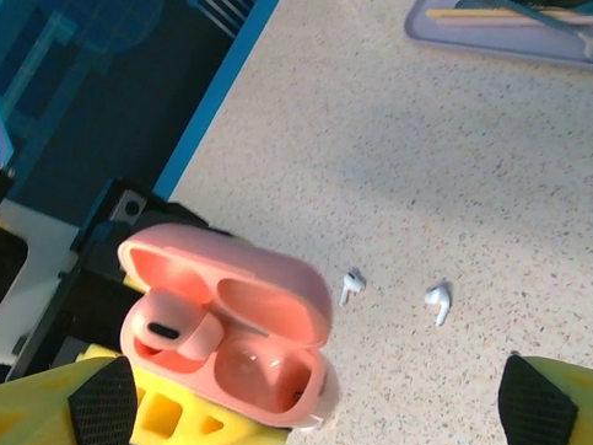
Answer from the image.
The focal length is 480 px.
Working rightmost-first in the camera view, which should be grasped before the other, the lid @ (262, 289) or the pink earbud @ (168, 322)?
the lid
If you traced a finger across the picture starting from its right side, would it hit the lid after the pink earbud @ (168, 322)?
no
